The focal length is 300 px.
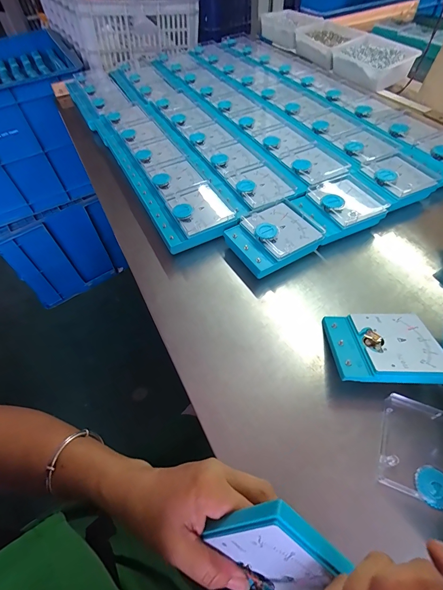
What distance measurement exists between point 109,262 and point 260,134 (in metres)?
1.02

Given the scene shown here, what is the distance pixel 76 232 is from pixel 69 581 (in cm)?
125.8

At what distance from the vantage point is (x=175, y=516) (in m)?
0.22

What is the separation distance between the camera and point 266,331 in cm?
38.3

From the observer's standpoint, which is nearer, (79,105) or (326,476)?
(326,476)

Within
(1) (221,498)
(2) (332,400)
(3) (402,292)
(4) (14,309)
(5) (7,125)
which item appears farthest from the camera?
(4) (14,309)

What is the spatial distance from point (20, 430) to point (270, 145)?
583 mm

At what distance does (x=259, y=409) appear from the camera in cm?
33.8

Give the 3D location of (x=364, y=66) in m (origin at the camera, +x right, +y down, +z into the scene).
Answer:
(0.323, -0.518, 0.681)

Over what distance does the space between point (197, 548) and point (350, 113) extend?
29.97 inches

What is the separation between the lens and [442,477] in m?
0.28

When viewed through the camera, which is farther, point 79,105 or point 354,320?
point 79,105

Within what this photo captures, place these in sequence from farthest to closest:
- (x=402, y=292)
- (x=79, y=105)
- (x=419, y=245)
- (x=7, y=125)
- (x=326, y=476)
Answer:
(x=7, y=125), (x=79, y=105), (x=419, y=245), (x=402, y=292), (x=326, y=476)

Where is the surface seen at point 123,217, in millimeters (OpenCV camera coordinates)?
(-181, -143, 555)

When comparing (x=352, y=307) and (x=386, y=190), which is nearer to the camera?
(x=352, y=307)

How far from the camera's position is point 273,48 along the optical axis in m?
0.89

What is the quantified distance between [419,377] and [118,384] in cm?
103.1

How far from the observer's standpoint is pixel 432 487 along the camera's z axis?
0.903ft

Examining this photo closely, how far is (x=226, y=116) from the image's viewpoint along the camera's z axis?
0.66 metres

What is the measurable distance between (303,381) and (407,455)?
0.12m

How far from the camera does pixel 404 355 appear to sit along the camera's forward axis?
0.32m

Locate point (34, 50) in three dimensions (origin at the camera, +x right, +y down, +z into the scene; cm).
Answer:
(-71.9, -93.9, 115.4)

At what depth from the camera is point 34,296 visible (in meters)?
1.39
